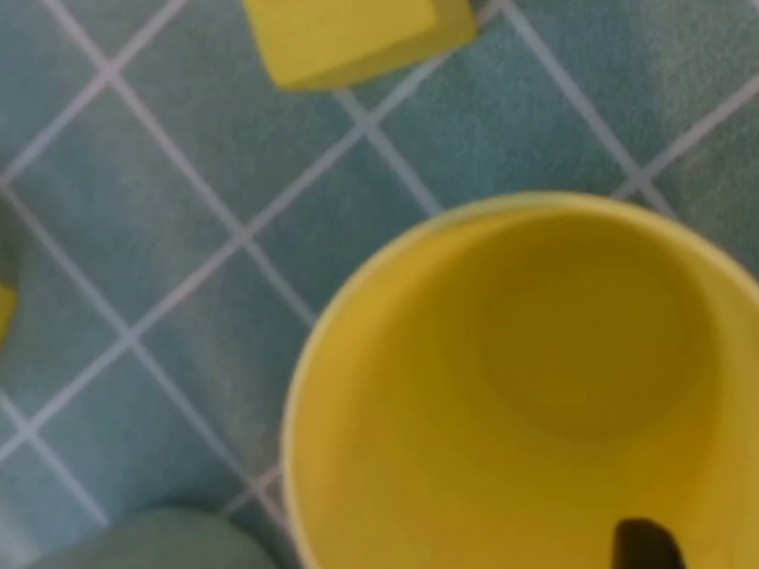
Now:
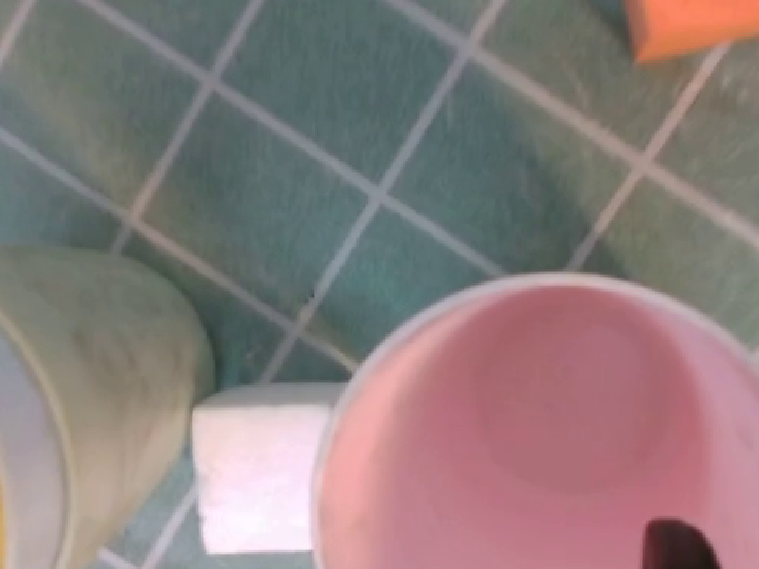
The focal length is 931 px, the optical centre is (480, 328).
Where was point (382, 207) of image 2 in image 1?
hidden
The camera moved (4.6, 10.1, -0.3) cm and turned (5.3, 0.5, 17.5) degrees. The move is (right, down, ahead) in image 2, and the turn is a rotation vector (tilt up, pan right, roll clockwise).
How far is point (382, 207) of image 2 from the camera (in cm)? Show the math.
Match in image 1: hidden, so can't triangulate
Depth ≈ 22.6 cm
